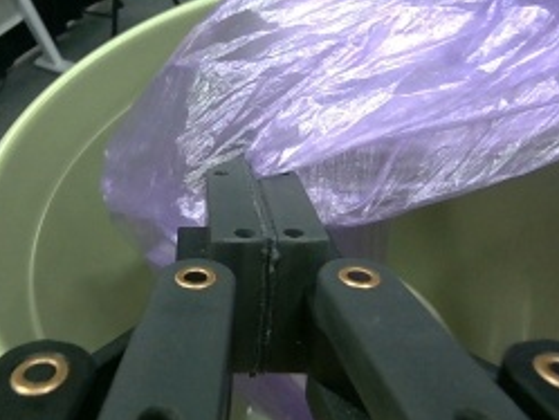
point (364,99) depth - 13.3 cm
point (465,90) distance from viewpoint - 12.7 cm
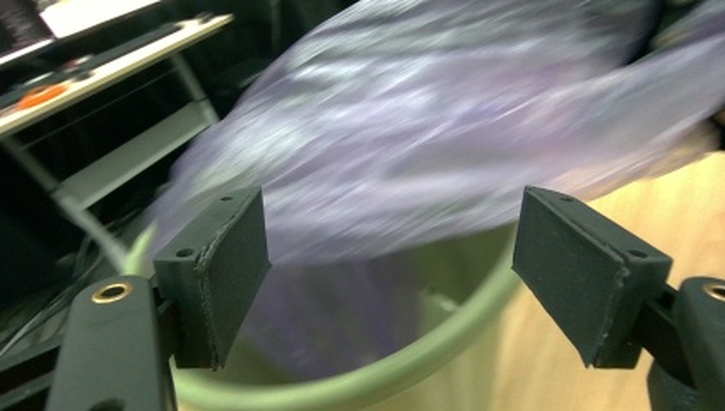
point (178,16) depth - 175.1 cm
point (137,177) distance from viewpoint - 195.0 cm
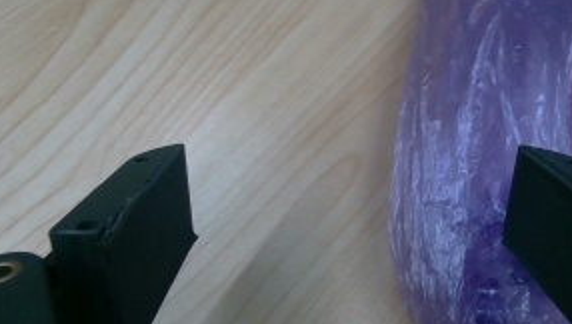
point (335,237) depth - 12.3 cm
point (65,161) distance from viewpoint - 14.1 cm
